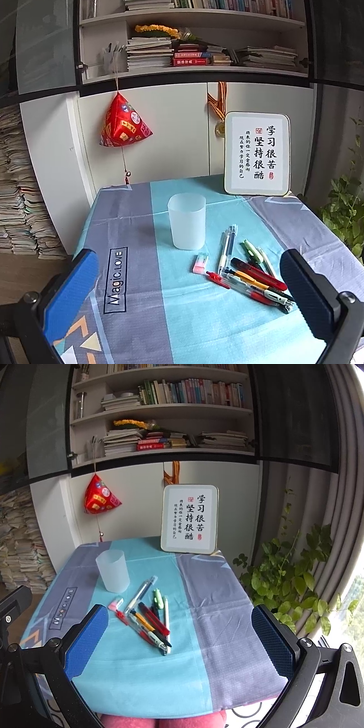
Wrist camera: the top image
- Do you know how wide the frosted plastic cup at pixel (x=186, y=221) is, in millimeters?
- I'd estimate 67 millimeters.
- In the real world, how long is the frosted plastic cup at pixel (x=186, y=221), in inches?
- That's around 4.6 inches.
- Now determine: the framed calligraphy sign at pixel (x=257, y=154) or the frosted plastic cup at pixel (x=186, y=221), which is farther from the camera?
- The framed calligraphy sign is further away.
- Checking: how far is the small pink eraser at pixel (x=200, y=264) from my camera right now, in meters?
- The depth is 0.380 meters.
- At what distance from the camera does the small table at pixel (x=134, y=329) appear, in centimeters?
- Roughly 26.8 centimeters.
